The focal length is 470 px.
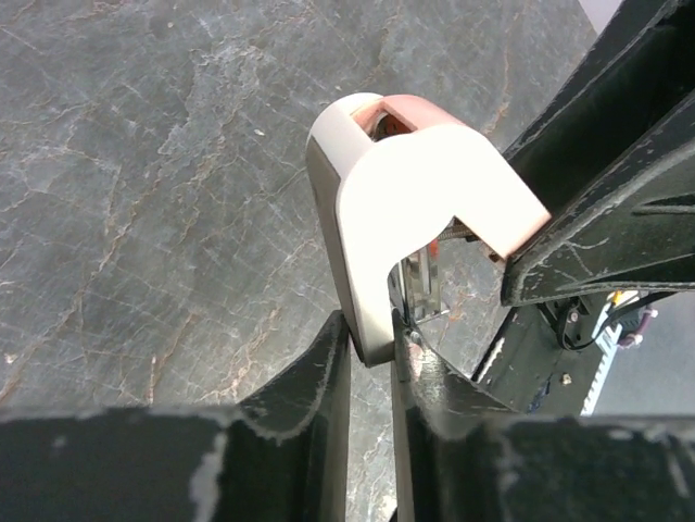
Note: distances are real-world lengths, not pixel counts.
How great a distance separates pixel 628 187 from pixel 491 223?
32 mm

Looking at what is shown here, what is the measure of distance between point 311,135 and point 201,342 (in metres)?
0.176

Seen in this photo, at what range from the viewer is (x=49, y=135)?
228mm

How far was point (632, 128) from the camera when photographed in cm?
13.0

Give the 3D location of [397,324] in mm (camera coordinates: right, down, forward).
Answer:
(14, 17, 125)

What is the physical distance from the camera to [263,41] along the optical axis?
29.9 centimetres

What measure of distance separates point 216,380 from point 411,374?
180mm

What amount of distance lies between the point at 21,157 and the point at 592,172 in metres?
0.238

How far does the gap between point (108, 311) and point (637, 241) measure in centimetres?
22.0

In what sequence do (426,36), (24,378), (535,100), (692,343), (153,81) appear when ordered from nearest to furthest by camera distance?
1. (24,378)
2. (153,81)
3. (426,36)
4. (535,100)
5. (692,343)

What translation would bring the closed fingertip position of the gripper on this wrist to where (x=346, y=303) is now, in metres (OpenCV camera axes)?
(-0.008, -0.009, -0.037)

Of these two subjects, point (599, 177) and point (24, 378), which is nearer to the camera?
point (599, 177)

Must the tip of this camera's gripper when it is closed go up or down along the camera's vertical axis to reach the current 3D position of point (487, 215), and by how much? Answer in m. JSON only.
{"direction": "up", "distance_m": 0.029}

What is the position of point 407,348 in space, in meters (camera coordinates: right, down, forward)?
(0.014, 0.020, 0.107)

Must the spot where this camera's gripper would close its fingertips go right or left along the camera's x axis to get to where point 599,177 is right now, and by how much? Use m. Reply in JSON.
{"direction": "right", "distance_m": 0.051}

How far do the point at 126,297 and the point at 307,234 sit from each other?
10.6 cm

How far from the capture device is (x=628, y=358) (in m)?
0.454

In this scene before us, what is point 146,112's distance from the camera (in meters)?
0.254

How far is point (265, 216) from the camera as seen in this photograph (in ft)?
0.914

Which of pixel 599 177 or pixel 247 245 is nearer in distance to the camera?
pixel 599 177

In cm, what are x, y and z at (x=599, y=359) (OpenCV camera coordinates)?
(23.8, 9.3, 42.6)

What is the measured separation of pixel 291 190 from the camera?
291mm

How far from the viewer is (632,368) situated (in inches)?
17.94

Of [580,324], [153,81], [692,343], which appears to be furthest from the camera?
[692,343]

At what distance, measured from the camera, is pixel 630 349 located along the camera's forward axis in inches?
18.06

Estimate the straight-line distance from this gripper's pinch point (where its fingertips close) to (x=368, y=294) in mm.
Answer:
46

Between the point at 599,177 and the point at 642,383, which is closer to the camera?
the point at 599,177
